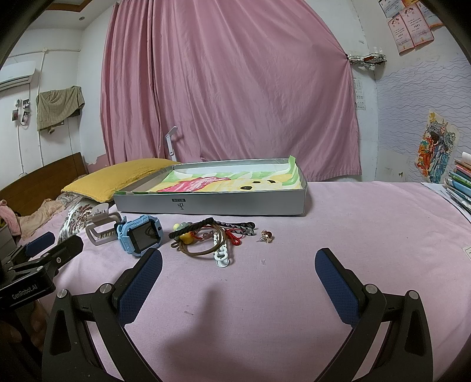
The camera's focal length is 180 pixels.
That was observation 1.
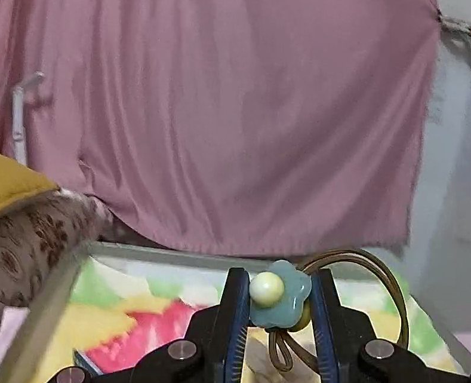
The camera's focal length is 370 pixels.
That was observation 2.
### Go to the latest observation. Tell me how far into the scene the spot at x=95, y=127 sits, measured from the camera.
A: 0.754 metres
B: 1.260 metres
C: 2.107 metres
B

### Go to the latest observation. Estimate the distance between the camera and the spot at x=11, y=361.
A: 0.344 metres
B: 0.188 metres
B

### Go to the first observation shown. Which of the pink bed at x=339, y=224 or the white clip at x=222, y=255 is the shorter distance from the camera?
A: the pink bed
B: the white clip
B

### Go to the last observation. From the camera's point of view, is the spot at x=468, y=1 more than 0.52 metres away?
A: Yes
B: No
A

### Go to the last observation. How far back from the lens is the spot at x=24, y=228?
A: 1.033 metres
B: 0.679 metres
B

